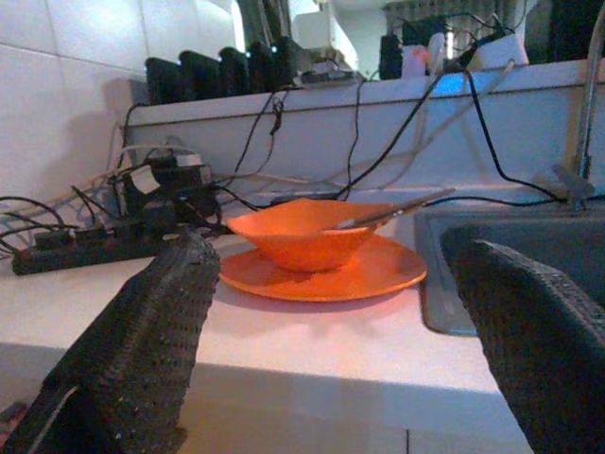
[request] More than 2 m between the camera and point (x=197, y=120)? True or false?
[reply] False.
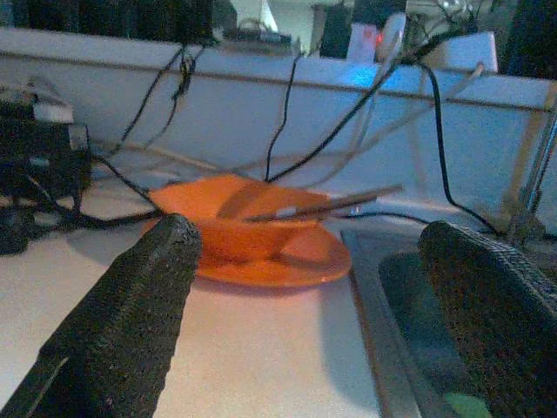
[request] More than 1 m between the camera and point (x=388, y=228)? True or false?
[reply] False.
